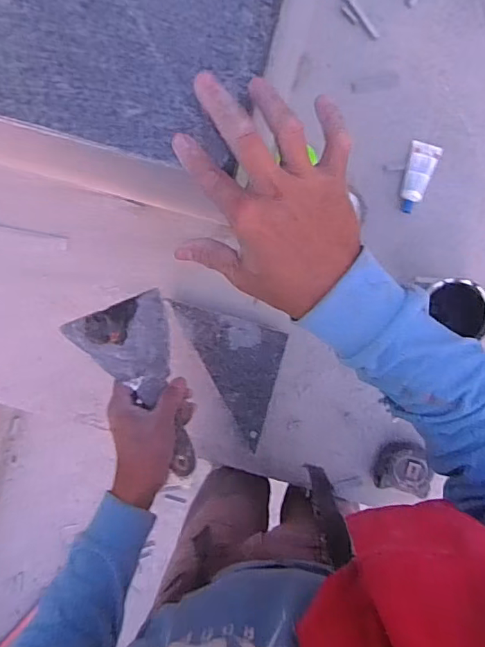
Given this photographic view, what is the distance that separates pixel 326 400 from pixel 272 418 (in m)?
0.10

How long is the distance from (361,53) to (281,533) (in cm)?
72.4

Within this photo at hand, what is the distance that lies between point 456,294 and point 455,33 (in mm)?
408

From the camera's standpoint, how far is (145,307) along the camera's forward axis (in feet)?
1.68

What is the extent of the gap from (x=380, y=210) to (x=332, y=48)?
0.866 ft

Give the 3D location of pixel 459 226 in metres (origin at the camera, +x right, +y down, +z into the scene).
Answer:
(0.348, -0.156, 0.771)

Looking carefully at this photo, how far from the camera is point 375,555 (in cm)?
27.1

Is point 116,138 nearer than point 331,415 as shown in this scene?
Yes

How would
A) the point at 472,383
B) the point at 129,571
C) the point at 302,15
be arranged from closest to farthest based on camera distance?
the point at 472,383 < the point at 129,571 < the point at 302,15

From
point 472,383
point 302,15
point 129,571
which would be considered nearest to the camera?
point 472,383

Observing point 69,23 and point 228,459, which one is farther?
point 228,459

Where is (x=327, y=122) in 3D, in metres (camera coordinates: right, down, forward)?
(0.055, -0.130, 0.311)

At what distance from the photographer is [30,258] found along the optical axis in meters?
0.81

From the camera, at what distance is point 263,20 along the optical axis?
0.33 meters

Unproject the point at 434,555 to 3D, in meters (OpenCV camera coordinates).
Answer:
(0.104, 0.126, 0.260)

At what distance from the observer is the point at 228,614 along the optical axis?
0.34 meters

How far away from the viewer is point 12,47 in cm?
34.5

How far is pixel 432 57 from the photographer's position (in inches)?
29.21

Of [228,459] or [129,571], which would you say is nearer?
[129,571]

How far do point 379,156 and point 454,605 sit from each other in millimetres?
678

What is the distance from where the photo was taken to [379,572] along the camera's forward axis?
10.21 inches

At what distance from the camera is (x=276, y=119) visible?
30.0 cm

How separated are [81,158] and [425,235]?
1.992ft
